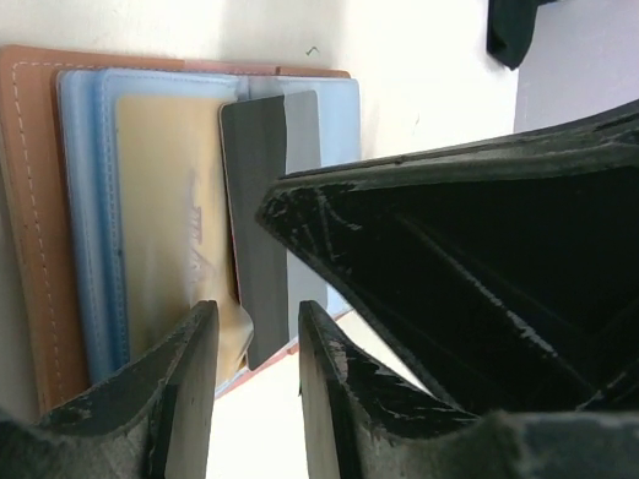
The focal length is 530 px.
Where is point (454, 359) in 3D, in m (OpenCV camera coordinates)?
(0.028, 0.026, 0.116)

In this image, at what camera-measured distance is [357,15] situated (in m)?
0.24

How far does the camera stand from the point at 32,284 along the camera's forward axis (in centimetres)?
10.3

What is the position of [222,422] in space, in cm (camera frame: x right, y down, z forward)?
(-3.3, 6.2, 17.5)

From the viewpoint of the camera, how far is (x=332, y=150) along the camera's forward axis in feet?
0.71

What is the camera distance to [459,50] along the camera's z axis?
40.5 cm

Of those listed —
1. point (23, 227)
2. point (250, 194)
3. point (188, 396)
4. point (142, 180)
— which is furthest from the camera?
point (250, 194)

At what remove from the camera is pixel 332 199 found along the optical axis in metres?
0.12

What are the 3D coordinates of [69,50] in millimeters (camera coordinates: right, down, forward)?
(-54, -41, 109)

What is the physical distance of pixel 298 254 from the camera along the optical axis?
12.8cm

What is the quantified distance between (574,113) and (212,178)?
2.140 ft

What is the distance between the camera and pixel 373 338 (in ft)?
0.95

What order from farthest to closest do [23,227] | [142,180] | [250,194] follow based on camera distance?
[250,194] > [142,180] > [23,227]

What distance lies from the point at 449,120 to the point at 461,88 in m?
0.04

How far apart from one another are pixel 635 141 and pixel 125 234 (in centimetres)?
10.2

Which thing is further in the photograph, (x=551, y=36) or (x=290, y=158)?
(x=551, y=36)

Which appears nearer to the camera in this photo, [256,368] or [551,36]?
[256,368]

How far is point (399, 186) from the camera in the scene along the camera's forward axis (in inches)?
4.42

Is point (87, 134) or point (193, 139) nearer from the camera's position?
point (87, 134)

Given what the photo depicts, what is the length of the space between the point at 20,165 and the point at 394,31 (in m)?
0.23

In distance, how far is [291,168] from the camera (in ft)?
0.61

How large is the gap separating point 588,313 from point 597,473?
0.257ft

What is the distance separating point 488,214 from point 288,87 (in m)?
0.10
